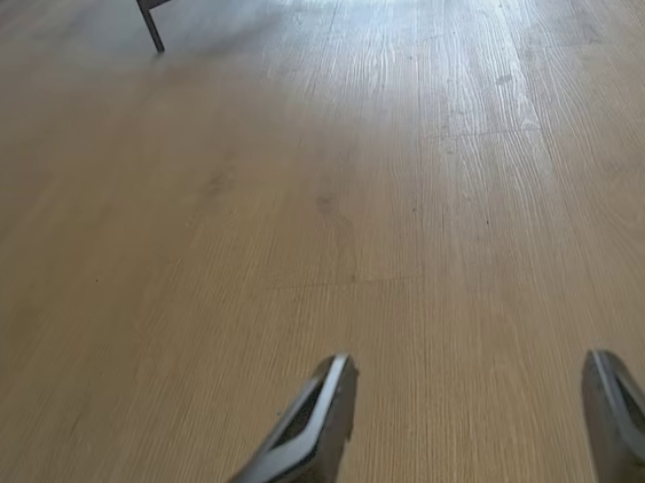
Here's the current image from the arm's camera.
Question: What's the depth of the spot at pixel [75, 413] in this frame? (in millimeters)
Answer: 597 millimeters.

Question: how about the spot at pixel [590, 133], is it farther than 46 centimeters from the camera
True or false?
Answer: True.

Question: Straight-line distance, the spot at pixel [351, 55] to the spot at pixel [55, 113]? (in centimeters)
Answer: 53.2 centimeters.

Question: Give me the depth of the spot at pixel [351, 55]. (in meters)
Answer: 1.123 meters.

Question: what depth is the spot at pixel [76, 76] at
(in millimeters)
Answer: 1282 millimeters.

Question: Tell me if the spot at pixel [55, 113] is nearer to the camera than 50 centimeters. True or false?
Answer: False.

